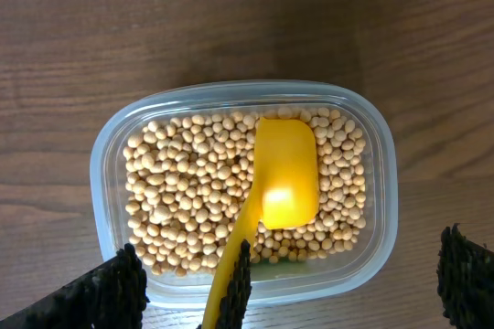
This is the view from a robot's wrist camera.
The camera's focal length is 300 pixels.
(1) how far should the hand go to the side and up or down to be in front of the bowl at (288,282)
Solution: Right: 0.3 cm and down: 5.7 cm.
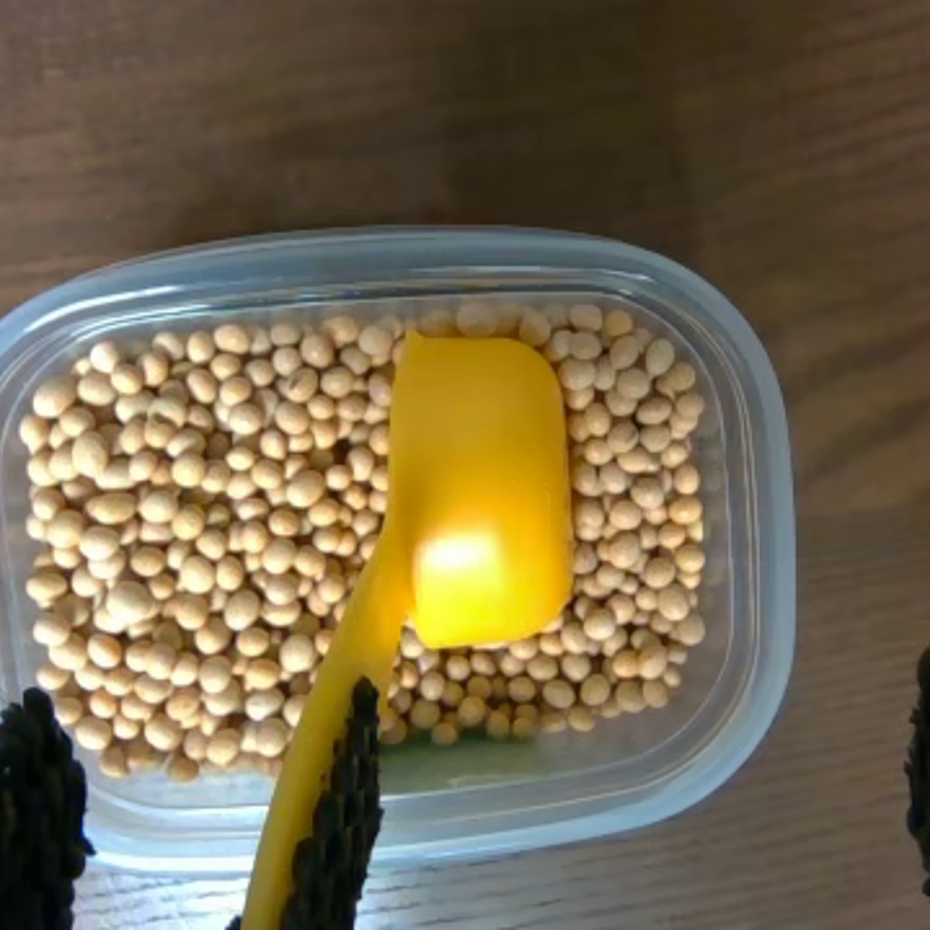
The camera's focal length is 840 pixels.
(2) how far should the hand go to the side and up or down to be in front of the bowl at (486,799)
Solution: Right: 0.3 cm and down: 5.8 cm.
